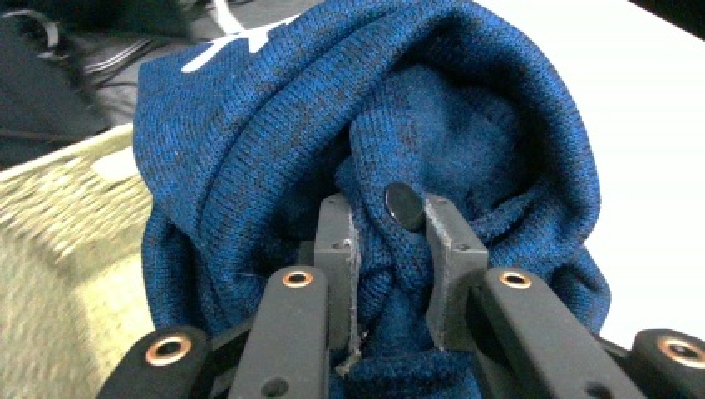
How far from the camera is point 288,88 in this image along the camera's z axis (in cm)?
8.3

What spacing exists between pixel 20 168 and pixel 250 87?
0.26 meters

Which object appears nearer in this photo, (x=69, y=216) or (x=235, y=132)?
(x=235, y=132)

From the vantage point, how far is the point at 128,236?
0.35 m

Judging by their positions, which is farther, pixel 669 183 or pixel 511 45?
pixel 669 183

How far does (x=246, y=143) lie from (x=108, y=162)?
0.26 metres

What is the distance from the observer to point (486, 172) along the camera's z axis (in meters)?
0.10

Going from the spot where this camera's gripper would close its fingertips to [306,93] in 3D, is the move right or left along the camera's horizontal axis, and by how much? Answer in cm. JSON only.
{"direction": "left", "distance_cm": 2.1}

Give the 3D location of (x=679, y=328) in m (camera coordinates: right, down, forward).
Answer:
(0.282, 0.111, 0.307)

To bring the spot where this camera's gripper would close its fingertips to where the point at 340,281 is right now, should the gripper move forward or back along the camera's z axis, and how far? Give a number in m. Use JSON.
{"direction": "back", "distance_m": 0.036}

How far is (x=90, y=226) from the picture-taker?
1.042 feet

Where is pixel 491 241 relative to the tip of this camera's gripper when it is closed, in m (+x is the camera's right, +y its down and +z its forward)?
(0.027, 0.005, -0.015)

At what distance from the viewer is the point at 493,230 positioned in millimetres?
96

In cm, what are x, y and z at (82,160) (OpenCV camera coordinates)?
(-20.1, -2.9, 26.7)

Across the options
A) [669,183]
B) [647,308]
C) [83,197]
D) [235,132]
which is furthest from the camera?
[669,183]

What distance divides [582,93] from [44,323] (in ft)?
1.95

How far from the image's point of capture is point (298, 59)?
3.20 inches

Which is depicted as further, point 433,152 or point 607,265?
point 607,265

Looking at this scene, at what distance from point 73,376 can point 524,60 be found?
35.8 centimetres

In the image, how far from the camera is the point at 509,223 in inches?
3.82

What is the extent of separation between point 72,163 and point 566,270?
0.32m

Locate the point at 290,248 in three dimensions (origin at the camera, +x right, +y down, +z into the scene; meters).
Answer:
(-0.016, 0.013, 0.096)

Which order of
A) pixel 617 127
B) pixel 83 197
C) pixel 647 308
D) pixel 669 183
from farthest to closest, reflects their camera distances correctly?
pixel 617 127, pixel 669 183, pixel 647 308, pixel 83 197

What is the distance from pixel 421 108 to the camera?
93 millimetres

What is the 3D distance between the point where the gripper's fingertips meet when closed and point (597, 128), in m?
0.42

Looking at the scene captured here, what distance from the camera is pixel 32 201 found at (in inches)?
10.54
